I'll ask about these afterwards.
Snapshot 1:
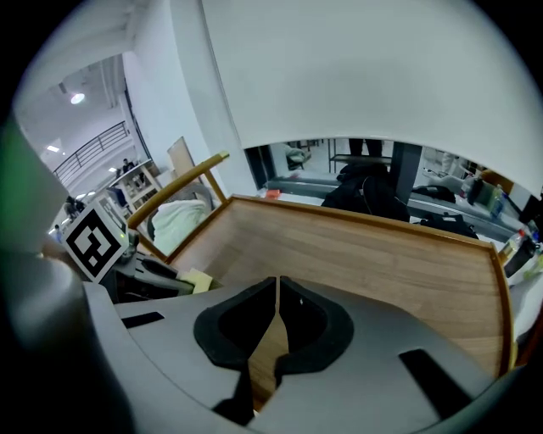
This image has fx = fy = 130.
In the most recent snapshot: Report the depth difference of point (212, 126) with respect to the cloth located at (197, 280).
approx. 0.413 meters

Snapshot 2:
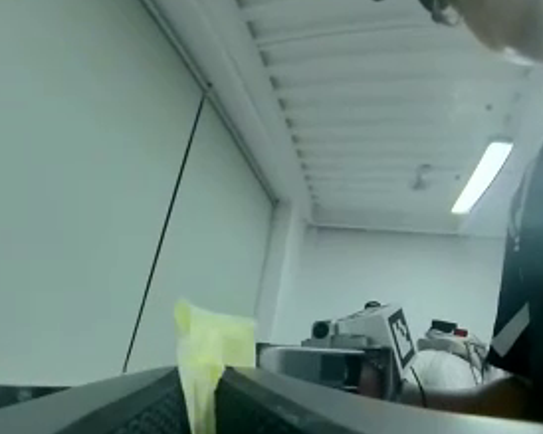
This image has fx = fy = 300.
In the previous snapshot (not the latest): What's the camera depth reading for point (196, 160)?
approx. 0.769 meters

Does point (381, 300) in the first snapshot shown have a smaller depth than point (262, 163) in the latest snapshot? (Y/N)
Y

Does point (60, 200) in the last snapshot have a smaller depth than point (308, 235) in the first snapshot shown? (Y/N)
N

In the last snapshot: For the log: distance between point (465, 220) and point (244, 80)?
approx. 3.189 meters

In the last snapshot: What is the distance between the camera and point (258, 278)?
approx. 3.032 meters

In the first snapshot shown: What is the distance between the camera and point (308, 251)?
approx. 0.193 meters

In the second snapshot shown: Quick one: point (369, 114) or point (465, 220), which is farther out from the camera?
point (465, 220)

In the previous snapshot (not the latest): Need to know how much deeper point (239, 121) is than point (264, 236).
approx. 0.386 meters

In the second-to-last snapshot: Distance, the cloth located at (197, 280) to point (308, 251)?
approx. 0.185 meters

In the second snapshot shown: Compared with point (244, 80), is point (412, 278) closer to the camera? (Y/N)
N

